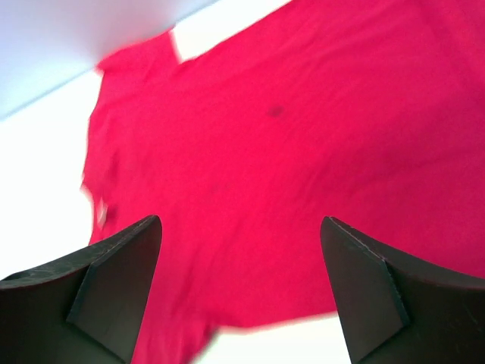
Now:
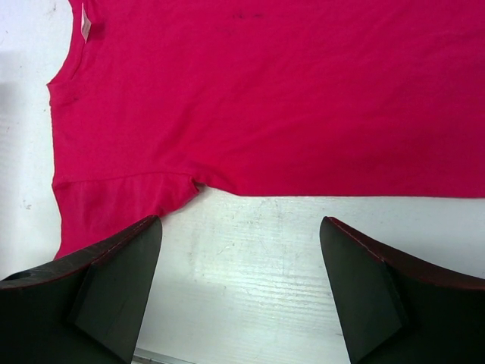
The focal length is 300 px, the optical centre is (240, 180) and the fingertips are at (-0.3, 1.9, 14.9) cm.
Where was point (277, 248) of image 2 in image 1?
out of view
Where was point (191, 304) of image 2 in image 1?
out of view
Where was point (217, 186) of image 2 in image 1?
[225, 324]
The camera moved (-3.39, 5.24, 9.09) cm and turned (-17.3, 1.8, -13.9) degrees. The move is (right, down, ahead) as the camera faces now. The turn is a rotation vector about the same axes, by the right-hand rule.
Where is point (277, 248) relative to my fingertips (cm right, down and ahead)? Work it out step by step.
Match in image 1: out of view, so can't triangulate
Depth by eye ~ 27.5 cm
Right of the camera = (x - centre x) * depth / focal length = (277 - 240) * 27.5 / 300 = 3.4 cm
Down from the camera = (y - centre y) * depth / focal length = (248 - 180) * 27.5 / 300 = 6.2 cm
From the fingertips = (right, down, depth) - fingertips = (3.4, 6.2, 27.5) - (-0.3, 1.9, 14.9) = (3.7, 4.3, 12.6) cm
Would the fingertips close on that exact spot? no
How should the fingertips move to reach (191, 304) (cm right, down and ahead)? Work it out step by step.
Match in image 1: out of view, so can't triangulate
Depth by eye ~ 29.9 cm
Right of the camera = (x - centre x) * depth / focal length = (191 - 240) * 29.9 / 300 = -4.9 cm
Down from the camera = (y - centre y) * depth / focal length = (304 - 180) * 29.9 / 300 = 12.4 cm
From the fingertips = (right, down, depth) - fingertips = (-4.9, 12.4, 29.9) - (-0.3, 1.9, 14.9) = (-4.6, 10.5, 15.0) cm
Would the fingertips close on that exact spot? no
